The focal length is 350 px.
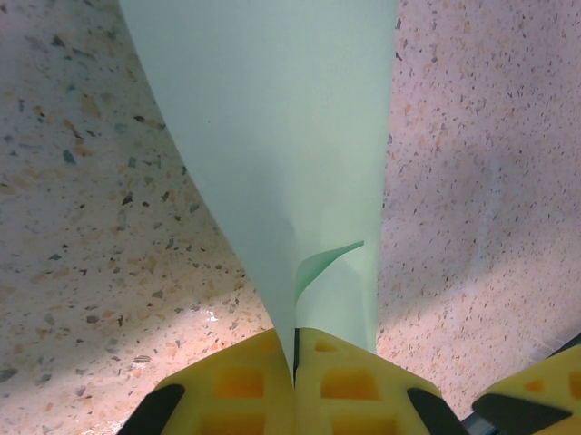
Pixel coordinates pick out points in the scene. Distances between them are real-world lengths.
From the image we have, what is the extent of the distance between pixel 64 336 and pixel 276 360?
5.5cm

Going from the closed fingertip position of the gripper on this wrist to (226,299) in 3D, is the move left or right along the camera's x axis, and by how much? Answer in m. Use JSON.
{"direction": "left", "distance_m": 0.021}

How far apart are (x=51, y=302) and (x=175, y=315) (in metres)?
0.03

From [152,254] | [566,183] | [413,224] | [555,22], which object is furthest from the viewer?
[566,183]

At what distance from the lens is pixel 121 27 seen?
0.07 metres

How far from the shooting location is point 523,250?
0.24m

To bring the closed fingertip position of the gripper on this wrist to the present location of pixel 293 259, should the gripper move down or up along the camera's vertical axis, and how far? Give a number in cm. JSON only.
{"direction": "up", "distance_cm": 2.0}

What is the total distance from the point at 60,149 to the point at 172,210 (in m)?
0.03

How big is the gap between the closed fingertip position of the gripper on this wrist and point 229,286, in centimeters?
2.9

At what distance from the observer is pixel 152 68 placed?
81mm

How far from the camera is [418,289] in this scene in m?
0.17

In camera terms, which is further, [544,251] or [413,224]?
[544,251]

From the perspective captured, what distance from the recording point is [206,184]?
3.77 inches

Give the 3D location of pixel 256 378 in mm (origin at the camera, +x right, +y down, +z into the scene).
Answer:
(-7, 31, 67)

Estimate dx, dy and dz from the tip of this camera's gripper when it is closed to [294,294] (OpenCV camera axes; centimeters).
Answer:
(0.0, -0.7, 2.8)

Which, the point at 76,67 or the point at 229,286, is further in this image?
the point at 229,286

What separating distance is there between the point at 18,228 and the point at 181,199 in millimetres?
35

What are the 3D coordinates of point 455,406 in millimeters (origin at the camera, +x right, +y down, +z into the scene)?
(114, 131, 241)

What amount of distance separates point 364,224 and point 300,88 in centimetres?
5.7

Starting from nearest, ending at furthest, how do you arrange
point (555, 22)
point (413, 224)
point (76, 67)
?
point (76, 67)
point (413, 224)
point (555, 22)

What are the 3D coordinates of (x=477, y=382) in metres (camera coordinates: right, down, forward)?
(0.136, 0.121, 0.254)

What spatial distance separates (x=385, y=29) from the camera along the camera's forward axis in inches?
4.60

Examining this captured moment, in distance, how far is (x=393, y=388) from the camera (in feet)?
0.20

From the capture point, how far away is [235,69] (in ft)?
0.30

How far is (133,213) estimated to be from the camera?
0.287ft

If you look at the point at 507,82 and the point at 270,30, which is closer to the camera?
the point at 270,30
